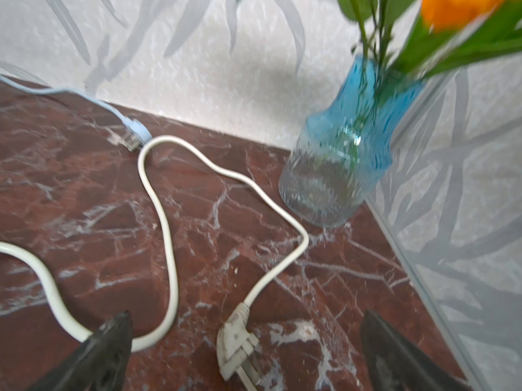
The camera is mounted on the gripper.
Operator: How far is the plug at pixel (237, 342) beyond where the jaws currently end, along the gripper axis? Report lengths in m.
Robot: 0.046 metres
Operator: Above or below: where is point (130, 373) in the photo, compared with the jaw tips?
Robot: below
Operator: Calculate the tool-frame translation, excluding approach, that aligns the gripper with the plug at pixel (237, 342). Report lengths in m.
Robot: 0.007 metres left, 0.089 metres down
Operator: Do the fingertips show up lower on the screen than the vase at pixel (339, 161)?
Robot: yes
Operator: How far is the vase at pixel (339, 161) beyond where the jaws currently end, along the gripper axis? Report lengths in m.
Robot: 0.204 metres
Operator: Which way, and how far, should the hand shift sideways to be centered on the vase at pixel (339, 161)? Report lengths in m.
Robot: 0.114 metres right
